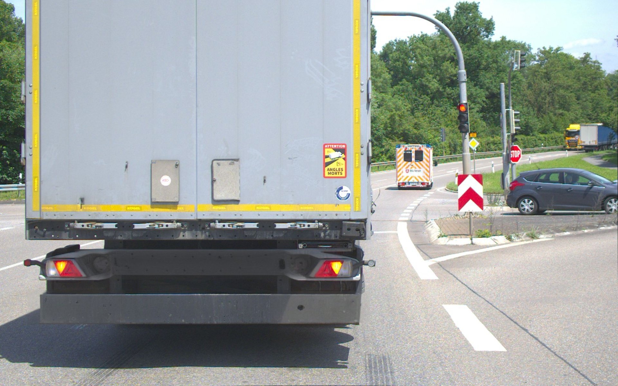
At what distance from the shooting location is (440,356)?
29.0 feet

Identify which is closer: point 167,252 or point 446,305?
point 167,252

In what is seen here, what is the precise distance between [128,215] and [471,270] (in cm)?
949

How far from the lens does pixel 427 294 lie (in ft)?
43.8

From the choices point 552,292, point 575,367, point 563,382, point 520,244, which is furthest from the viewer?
point 520,244

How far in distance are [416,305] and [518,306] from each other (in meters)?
1.13

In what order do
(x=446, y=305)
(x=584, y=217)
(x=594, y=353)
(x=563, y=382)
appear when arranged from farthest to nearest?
(x=584, y=217) → (x=446, y=305) → (x=594, y=353) → (x=563, y=382)

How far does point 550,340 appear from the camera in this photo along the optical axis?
9.87 m

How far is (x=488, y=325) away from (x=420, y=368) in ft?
8.43

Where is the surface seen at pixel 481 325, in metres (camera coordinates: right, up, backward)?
(1.70, -1.32, -10.75)

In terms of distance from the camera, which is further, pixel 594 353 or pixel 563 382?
pixel 594 353

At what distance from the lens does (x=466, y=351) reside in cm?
909

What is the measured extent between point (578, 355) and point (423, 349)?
1272mm

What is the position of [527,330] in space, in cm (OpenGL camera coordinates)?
(209, -133, -1045)

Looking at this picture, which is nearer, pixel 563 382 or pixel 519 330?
pixel 563 382

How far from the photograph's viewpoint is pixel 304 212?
314 inches

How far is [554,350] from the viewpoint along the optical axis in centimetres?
941

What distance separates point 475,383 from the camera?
7795 millimetres

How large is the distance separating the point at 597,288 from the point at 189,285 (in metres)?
7.15

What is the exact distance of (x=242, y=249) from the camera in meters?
13.6

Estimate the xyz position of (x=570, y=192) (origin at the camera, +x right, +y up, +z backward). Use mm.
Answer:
(8100, -104, -33944)

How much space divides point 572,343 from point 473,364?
157cm

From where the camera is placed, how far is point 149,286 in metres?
8.99
